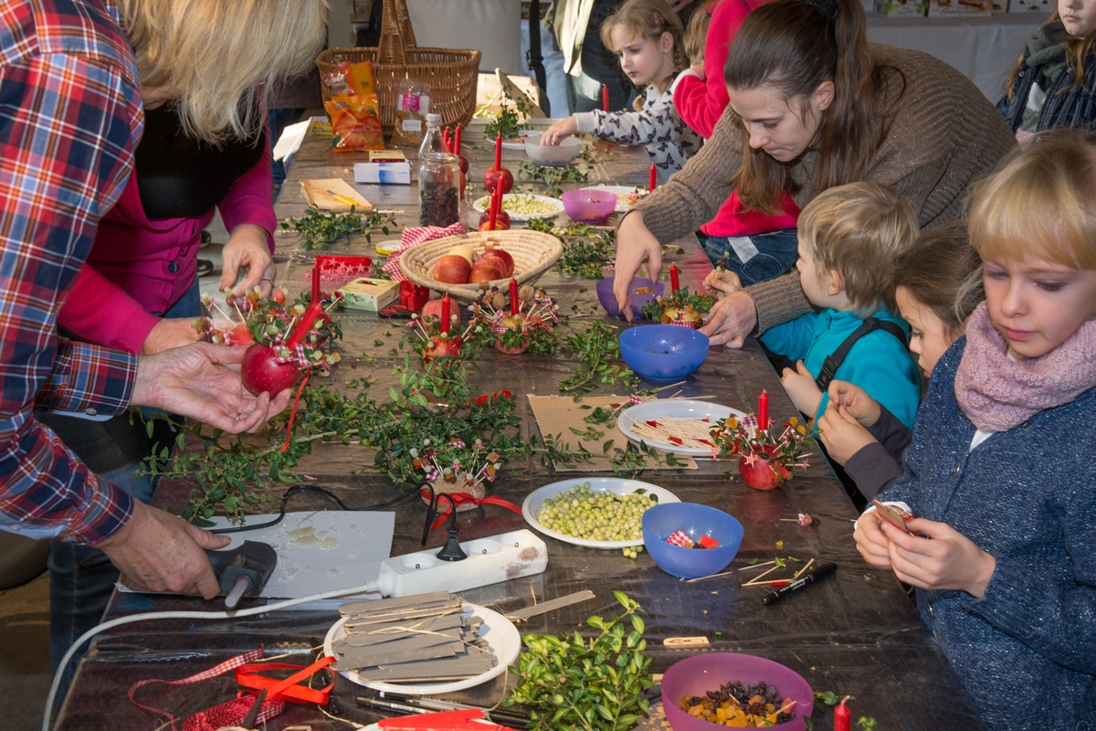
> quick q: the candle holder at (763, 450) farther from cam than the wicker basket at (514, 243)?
No
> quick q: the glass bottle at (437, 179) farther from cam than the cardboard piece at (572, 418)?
Yes
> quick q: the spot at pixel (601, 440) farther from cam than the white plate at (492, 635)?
Yes
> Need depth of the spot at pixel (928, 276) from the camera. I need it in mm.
Around 2092 mm
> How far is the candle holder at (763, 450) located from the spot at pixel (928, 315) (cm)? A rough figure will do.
Around 35 cm
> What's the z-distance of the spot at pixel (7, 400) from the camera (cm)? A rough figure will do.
Around 154 cm
